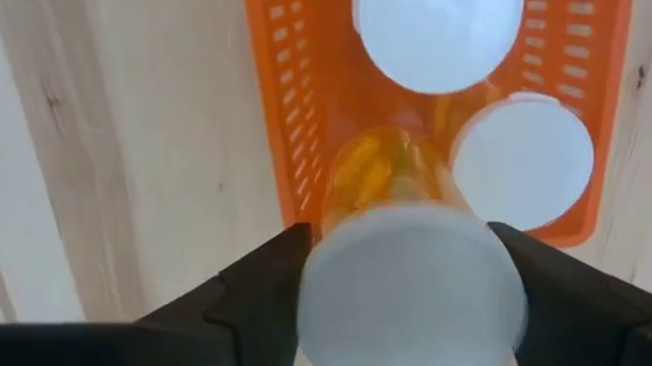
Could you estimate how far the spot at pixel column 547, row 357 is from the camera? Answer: Around 3.0 inches.
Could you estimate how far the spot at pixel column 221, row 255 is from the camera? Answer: Around 9.0 inches.
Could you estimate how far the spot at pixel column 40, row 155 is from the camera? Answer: Around 8.2 inches.
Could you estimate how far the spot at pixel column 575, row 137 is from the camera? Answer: Around 4.8 inches.
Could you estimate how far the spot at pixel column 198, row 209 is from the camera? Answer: Around 8.6 inches.
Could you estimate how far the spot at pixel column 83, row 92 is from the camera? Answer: Around 7.7 inches.
